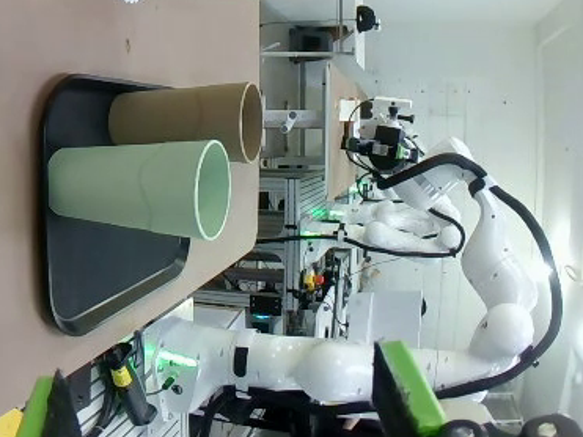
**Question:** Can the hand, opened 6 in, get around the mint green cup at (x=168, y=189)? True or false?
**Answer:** True

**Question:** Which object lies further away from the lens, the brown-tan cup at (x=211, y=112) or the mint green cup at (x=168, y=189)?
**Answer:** brown-tan cup

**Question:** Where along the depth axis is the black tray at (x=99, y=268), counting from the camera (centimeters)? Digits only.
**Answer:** 60.6

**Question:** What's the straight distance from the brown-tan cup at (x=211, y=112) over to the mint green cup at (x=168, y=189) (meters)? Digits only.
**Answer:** 0.146

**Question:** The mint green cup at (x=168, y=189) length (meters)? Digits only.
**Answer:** 0.164

